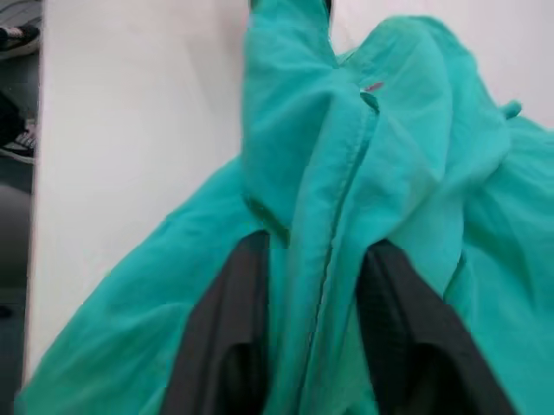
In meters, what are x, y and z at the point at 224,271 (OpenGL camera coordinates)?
(-0.010, -0.013, -0.072)

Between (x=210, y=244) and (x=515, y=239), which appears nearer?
(x=210, y=244)

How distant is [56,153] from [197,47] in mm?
117

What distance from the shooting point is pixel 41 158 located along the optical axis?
166 millimetres

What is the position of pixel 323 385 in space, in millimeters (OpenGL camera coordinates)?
(11, -39, -74)

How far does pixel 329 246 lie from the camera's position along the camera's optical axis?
0.079 m

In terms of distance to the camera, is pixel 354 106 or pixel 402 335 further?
pixel 354 106

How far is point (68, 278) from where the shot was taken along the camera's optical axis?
0.460 feet

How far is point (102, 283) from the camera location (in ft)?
0.334

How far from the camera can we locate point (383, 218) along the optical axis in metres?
0.083

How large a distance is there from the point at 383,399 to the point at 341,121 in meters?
0.067

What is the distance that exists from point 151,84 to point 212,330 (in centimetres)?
18.4

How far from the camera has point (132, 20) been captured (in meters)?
0.228

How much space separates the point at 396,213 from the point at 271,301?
38 mm

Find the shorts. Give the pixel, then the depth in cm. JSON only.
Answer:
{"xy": [346, 164], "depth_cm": 8.6}

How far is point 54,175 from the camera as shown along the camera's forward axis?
16.3 cm

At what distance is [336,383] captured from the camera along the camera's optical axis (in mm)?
76

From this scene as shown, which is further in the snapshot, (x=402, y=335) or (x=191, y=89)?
(x=191, y=89)
